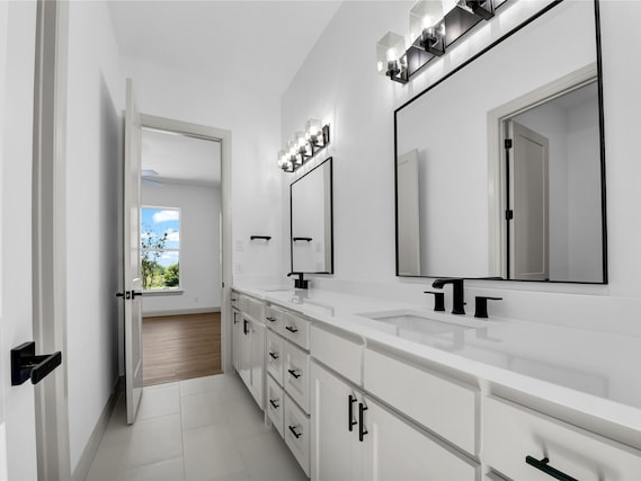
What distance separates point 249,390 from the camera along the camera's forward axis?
2553 millimetres

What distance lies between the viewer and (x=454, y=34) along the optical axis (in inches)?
54.9

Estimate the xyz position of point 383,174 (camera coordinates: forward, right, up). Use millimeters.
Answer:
(1899, 369, 385)

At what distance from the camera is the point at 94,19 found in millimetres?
2014

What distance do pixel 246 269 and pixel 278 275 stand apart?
0.34 metres

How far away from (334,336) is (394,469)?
1.51ft

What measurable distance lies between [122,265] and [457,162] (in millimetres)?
2749

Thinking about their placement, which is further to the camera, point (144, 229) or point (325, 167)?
point (144, 229)

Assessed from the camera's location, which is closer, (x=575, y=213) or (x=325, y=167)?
(x=575, y=213)

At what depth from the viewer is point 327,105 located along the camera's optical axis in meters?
2.58

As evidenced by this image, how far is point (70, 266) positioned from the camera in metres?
1.56

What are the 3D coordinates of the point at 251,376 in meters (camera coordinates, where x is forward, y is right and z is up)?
(2.40, -0.49, -0.99)

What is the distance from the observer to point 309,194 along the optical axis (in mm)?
2838

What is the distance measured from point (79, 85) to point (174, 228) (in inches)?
215

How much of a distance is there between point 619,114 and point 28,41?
1.50 m

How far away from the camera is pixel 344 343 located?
3.83 feet

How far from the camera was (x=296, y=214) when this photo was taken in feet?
10.1

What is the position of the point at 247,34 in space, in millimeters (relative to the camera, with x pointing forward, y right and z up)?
(2627, -574, 1628)

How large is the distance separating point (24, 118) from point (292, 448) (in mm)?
1680

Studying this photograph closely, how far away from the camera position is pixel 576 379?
56 cm

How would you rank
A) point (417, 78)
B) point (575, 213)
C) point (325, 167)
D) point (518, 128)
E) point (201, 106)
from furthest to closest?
1. point (201, 106)
2. point (325, 167)
3. point (417, 78)
4. point (518, 128)
5. point (575, 213)

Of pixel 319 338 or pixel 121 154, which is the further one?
pixel 121 154

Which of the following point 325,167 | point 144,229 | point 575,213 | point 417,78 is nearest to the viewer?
point 575,213
